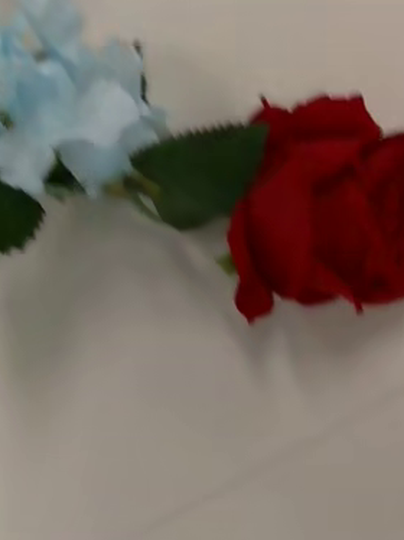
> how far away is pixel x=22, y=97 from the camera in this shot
0.24 meters
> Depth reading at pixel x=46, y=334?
0.31 meters
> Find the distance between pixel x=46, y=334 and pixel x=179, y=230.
0.09 meters
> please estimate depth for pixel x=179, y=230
0.28 meters
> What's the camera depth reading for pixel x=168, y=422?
0.26 meters
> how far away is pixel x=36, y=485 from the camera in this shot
0.29 meters
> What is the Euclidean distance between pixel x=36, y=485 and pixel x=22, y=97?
0.19 meters
